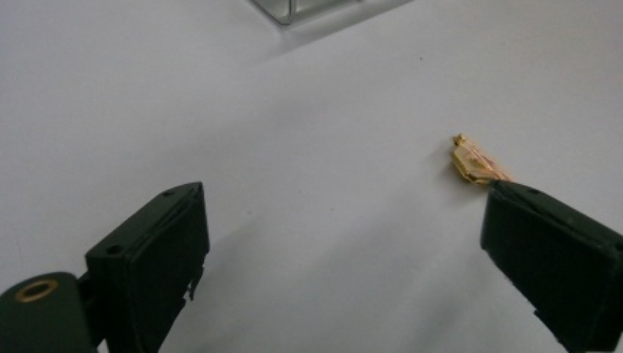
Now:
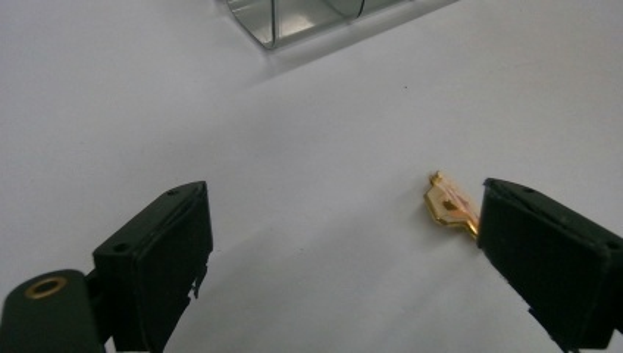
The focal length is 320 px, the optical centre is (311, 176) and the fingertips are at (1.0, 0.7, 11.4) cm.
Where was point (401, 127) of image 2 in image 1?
[420, 94]
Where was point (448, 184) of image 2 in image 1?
[472, 145]
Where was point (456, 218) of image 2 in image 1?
[484, 174]
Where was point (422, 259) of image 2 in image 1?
[453, 215]
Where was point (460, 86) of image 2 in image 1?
[474, 56]
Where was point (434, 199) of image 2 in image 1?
[460, 156]
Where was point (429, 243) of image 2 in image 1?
[458, 199]
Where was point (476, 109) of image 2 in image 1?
[492, 77]
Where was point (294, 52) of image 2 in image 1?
[309, 27]
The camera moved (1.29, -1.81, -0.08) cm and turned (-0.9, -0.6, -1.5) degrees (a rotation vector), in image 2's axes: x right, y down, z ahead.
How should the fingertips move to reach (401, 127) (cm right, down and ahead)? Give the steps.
Same point in image 1: (420, 94)
Lens distortion: small
Corrected for the turn = (420, 94) rotated by (0.9, 0.6, 1.5) degrees = (426, 91)
Disparity in y = 91 - 127 = -36 px
Pixels from centre = 91 - 176 = -85 px
Depth = (focal length * move down - pixels from centre * move ahead) / disparity = (320 * (-1.81) - (-85) * (-0.08)) / (-36) = (-579.2 - 6.8) / (-36) = -586 / (-36) = 16.3 cm
Right of the camera = (x - centre x) * depth / focal length = (401 - 311) * 16.3 / 320 = 4.6 cm
Down from the camera = (y - centre y) * depth / focal length = (127 - 176) * 16.3 / 320 = -2.5 cm
Offset = (right, down, depth) - fingertips = (4.6, -2.5, 16.3) - (1.0, 0.7, 11.4) = (3.6, -3.2, 4.9) cm
Between the fingers? no
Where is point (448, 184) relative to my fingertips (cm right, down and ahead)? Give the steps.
Same point in image 1: (472, 145)
Lens distortion: small
Corrected for the turn = (472, 145) rotated by (0.9, 0.6, 1.5) degrees = (477, 144)
Disparity in y = 144 - 184 = -40 px
Pixels from centre = 144 - 176 = -32 px
Depth = (focal length * move down - pixels from centre * move ahead) / disparity = (320 * (-1.81) - (-32) * (-0.08)) / (-40) = (-579.2 - 2.56) / (-40) = -581.76 / (-40) = 14.5 cm
Right of the camera = (x - centre x) * depth / focal length = (448 - 311) * 14.5 / 320 = 6.2 cm
Down from the camera = (y - centre y) * depth / focal length = (184 - 176) * 14.5 / 320 = 0.4 cm
Offset = (right, down, depth) - fingertips = (6.2, 0.4, 14.5) - (1.0, 0.7, 11.4) = (5.2, -0.3, 3.1) cm
Between the fingers? no
